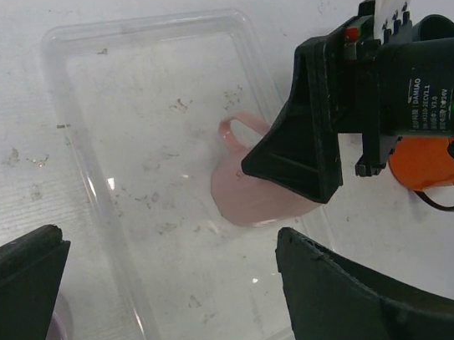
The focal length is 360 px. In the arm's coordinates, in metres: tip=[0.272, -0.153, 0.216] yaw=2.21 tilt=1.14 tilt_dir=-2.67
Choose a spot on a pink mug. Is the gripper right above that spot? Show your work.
Pink mug: at (252, 201)
Going straight down, the gripper lands at: (98, 257)
Gap right in the image ≈ 0.151 m
Gap up in the image ≈ 0.061 m
Image right, in the arm's axes = (cos(yaw), sin(yaw)) = (cos(2.21), sin(2.21)) = (-0.597, 0.803)
Image up, in the arm's axes = (-sin(yaw), cos(yaw)) = (-0.803, -0.597)
Move = gap right × image right + gap up × image up = 0.151 × (-0.597, 0.803) + 0.061 × (-0.803, -0.597) = (-0.139, 0.085) m
New position = tip + move = (0.272, -0.153) + (-0.139, 0.085) = (0.133, -0.068) m
Length of the move = √((-0.139)² + 0.085²) = 0.163 m
Lined up (within 0.02 m)? 0.163 ≥ 0.02, so no
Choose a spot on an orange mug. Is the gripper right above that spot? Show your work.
Orange mug: at (425, 168)
Going straight down, the gripper lands at: (98, 257)
Gap right in the image ≈ 0.386 m
Gap up in the image ≈ 0.118 m
Image right, in the arm's axes = (cos(yaw), sin(yaw)) = (cos(2.21), sin(2.21)) = (-0.597, 0.803)
Image up, in the arm's axes = (-sin(yaw), cos(yaw)) = (-0.803, -0.597)
Move = gap right × image right + gap up × image up = 0.386 × (-0.597, 0.803) + 0.118 × (-0.803, -0.597) = (-0.325, 0.240) m
New position = tip + move = (0.272, -0.153) + (-0.325, 0.240) = (-0.053, 0.087) m
Length of the move = √((-0.325)² + 0.240²) = 0.404 m
Lined up (within 0.02 m)? 0.404 ≥ 0.02, so no
